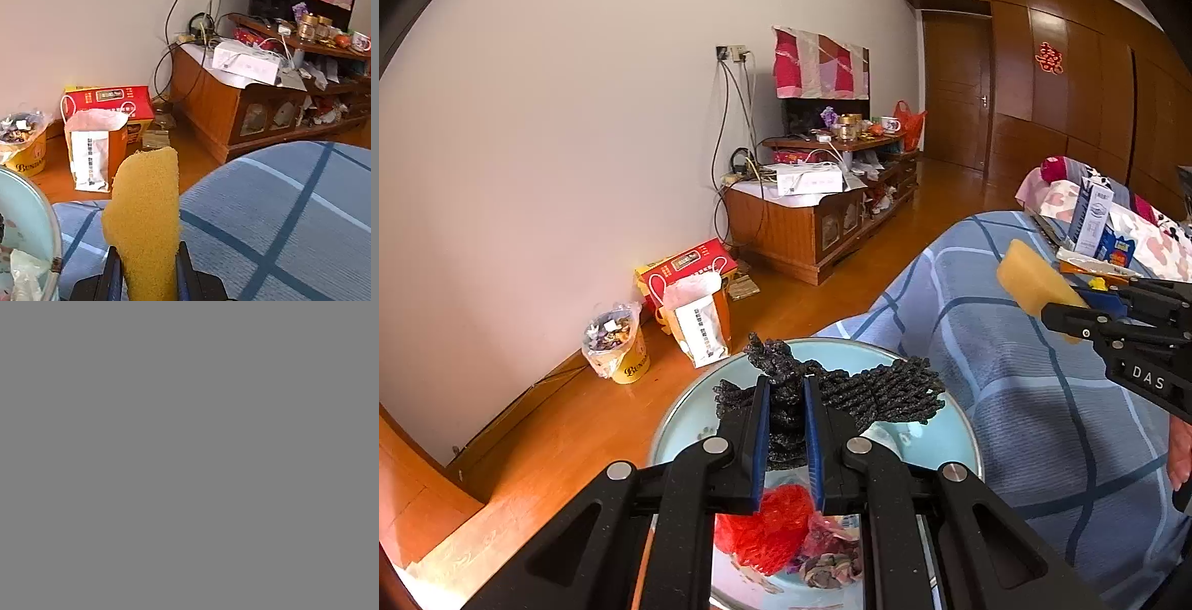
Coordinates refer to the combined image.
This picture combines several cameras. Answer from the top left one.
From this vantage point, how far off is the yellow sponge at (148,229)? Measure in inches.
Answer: Depth: 4.4 in.
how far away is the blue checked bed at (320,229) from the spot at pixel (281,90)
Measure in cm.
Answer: Roughly 107.5 cm in a straight line.
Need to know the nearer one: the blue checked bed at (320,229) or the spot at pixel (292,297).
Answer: The spot at pixel (292,297), it seems.
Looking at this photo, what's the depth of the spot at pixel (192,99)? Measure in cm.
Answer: 137.4 cm or so.
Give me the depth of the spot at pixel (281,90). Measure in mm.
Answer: It's 1233 mm away.
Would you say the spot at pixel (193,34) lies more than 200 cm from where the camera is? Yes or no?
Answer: No
